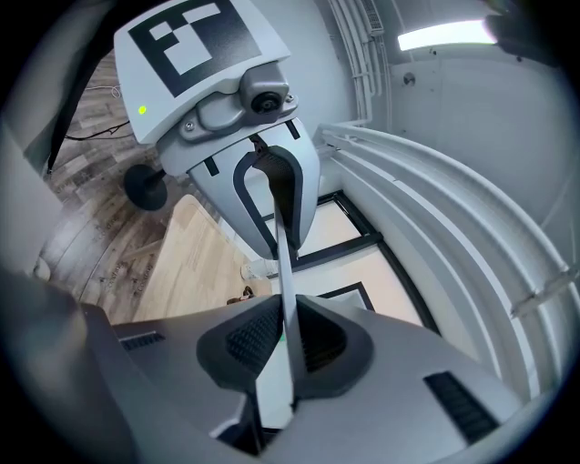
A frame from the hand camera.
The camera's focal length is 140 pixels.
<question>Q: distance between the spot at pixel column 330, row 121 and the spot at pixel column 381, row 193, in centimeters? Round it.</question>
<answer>172 centimeters</answer>
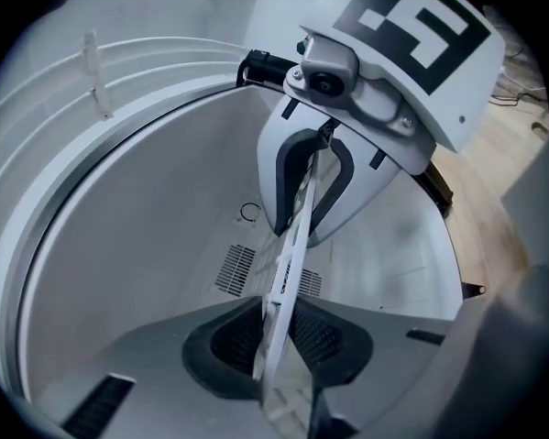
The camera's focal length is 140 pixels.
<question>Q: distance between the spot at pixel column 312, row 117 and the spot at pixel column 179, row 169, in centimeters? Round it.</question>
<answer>11 centimeters</answer>
